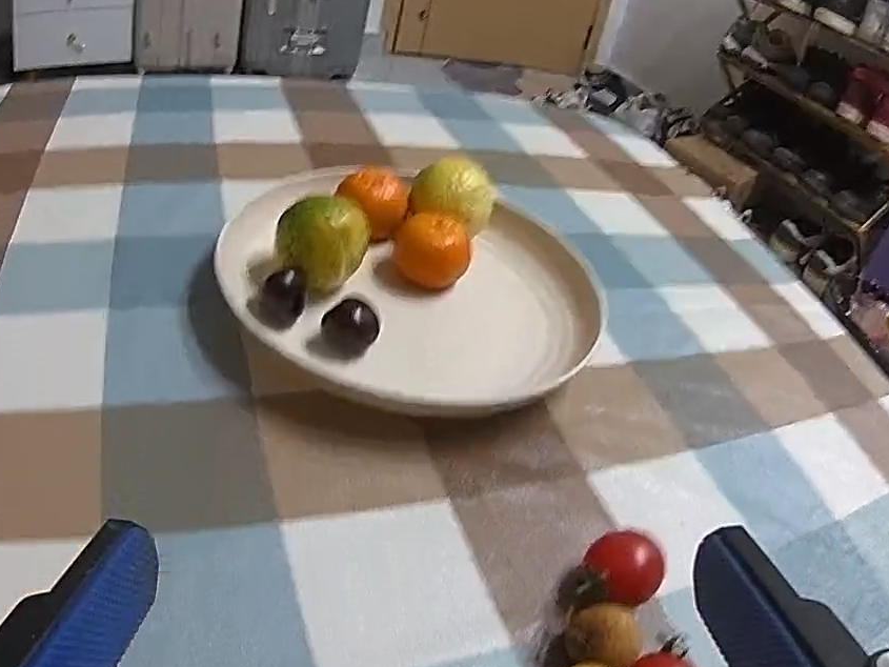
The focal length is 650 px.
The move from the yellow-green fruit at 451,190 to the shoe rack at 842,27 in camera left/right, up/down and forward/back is 101.5 centimetres right, 68.5 centimetres up and 86.6 centimetres forward.
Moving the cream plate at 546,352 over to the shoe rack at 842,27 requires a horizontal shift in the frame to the right.
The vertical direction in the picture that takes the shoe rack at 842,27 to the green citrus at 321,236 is down.
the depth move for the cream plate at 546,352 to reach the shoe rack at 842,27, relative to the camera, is farther
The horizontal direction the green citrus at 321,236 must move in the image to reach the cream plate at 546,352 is right.
